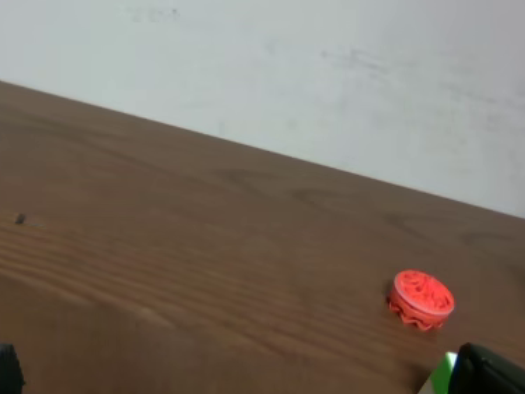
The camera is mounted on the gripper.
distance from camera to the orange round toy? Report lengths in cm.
37.5 cm

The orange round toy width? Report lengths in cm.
4.9 cm

